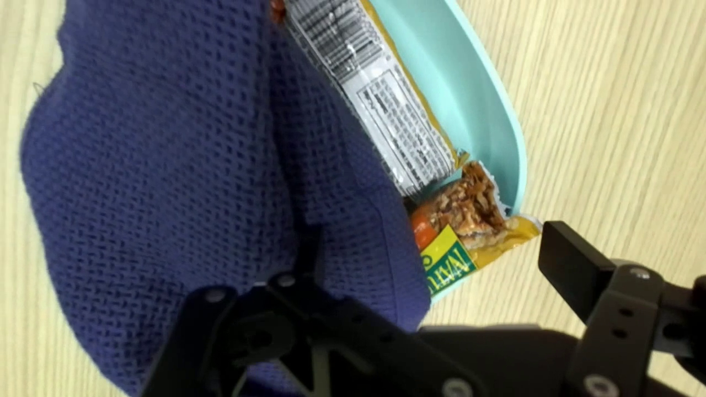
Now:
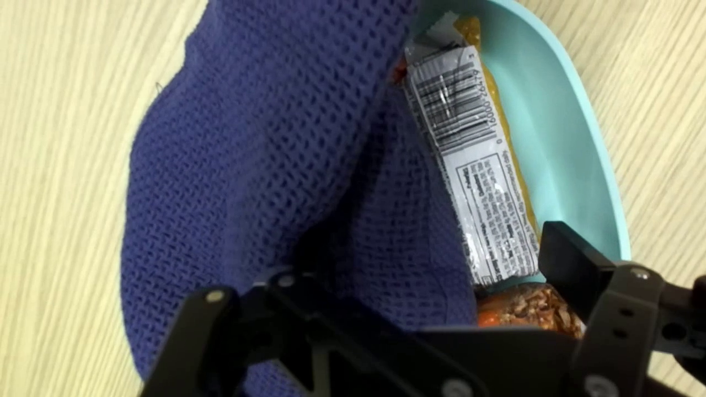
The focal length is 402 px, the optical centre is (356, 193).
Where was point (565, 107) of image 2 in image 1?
[438, 14]
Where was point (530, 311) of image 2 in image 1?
[453, 204]
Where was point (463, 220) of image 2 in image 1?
[377, 142]
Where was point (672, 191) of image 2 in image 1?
[545, 71]
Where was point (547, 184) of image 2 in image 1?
[443, 92]
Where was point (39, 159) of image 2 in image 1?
out of view
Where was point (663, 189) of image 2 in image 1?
[538, 72]
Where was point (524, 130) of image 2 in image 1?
[411, 46]
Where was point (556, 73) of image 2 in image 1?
out of view
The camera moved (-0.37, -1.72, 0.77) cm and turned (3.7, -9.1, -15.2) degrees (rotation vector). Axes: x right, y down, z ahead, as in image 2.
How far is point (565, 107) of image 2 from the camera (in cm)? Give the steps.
In image 1: (438, 14)
Lens distortion: small
Corrected for the turn = (438, 14) rotated by (-3.7, 9.1, 15.2) degrees = (547, 72)
Shift in y = 72 − 107 = -35 px
Pixels from centre = 72 − 193 = -121 px
Depth = (focal length × move down − pixels from centre × move ahead) ÷ shift = (402 × (-1.72) − (-121) × 0.77) ÷ (-35) = (-691.44 − (-93.17)) ÷ (-35) = -598.27 ÷ (-35) = 17.1 cm
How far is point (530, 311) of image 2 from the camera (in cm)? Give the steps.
In image 1: (453, 204)
Lens distortion: small
Corrected for the turn = (453, 204) rotated by (-3.7, 9.1, 15.2) degrees = (514, 266)
Shift in y = 266 − 311 = -45 px
Pixels from centre = 266 − 193 = 73 px
Depth = (focal length × move down − pixels from centre × move ahead) ÷ shift = (402 × (-1.72) − 73 × 0.77) ÷ (-45) = (-691.44 − 56.21) ÷ (-45) = -747.65 ÷ (-45) = 16.6 cm
